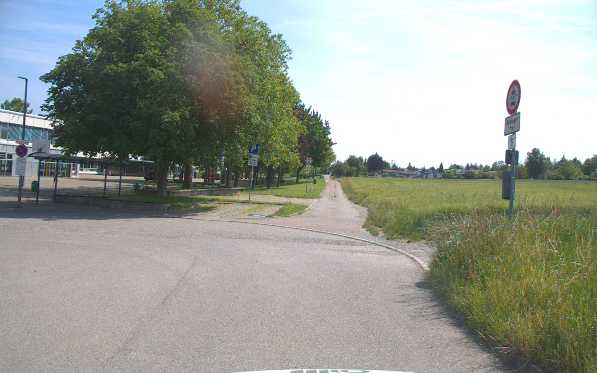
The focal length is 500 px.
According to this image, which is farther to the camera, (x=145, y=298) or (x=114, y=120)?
(x=114, y=120)

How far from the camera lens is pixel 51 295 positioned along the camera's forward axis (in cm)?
686

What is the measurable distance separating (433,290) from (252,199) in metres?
27.9

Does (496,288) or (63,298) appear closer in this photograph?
(496,288)

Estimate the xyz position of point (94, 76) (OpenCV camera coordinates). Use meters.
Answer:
(-11.40, -5.54, 27.34)

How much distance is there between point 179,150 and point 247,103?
387cm

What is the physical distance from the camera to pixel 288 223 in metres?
20.1

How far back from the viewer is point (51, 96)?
2705 centimetres

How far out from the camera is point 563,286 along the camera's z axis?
4.58 metres

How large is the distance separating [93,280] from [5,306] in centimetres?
184

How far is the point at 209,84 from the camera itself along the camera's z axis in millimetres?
24535

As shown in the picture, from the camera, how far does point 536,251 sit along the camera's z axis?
5.30 metres

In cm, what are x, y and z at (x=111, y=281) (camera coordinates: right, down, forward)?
(-302, 148, 792)

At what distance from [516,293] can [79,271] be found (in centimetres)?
705

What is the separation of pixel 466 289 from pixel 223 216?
1890 centimetres

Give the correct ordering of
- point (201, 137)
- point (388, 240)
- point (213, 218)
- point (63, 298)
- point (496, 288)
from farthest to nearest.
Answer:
1. point (201, 137)
2. point (213, 218)
3. point (388, 240)
4. point (63, 298)
5. point (496, 288)

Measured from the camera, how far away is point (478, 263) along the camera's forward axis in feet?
20.3

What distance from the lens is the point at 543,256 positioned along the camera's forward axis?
19.0 feet

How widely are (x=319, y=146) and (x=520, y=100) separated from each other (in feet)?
229

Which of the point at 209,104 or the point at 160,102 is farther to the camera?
the point at 209,104

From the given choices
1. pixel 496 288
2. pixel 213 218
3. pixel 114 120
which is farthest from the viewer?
pixel 114 120

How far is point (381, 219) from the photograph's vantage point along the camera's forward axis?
19.8m

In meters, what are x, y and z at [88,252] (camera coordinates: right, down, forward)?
(-4.85, 1.48, 11.35)
